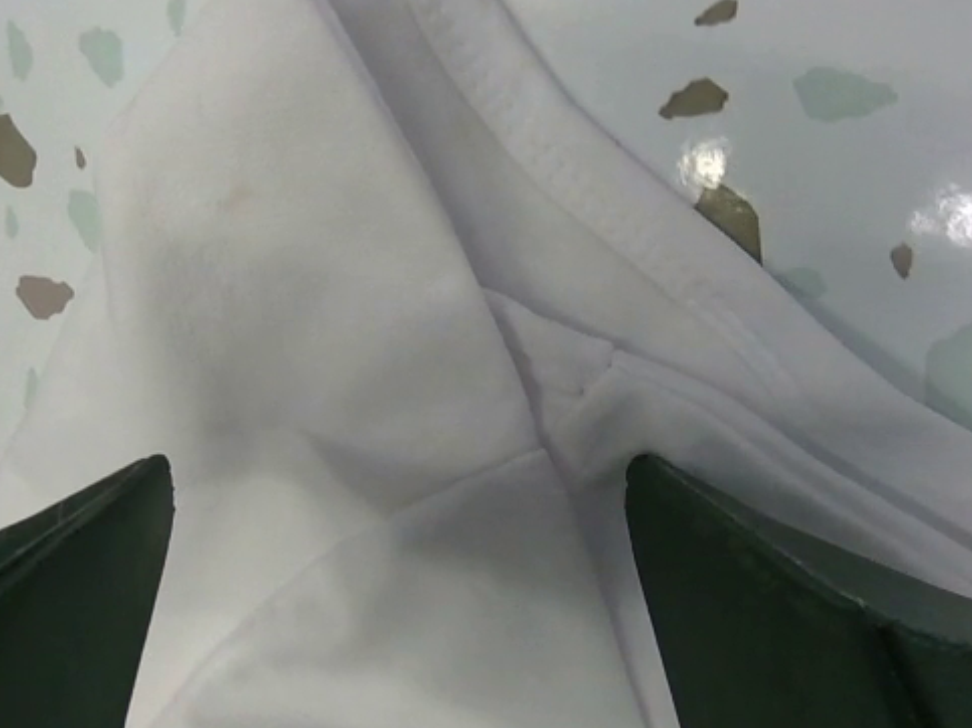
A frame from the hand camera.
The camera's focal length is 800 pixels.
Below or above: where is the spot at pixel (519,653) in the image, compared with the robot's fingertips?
below

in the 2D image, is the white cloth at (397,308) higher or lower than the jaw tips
higher

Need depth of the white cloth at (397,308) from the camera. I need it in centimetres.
15.3

